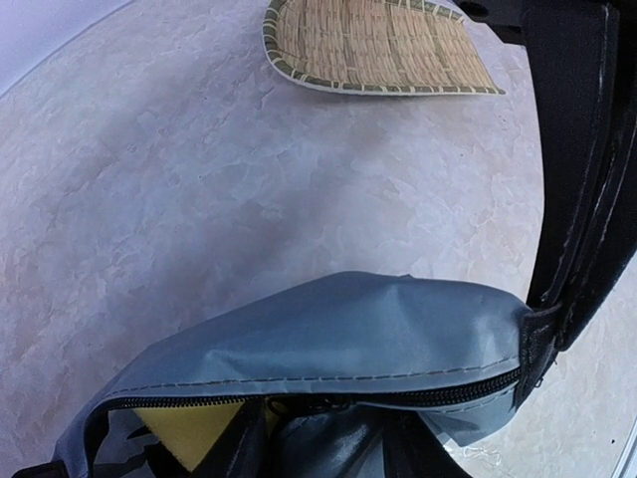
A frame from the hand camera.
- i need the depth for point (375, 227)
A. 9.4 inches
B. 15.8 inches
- A
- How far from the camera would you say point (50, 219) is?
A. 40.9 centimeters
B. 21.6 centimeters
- B
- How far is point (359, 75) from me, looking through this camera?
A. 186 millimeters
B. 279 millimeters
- B
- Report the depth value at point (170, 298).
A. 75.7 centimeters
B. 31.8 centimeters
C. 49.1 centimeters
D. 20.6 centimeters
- D
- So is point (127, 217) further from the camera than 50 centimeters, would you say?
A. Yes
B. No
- B
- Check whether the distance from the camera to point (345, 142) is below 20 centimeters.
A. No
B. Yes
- A
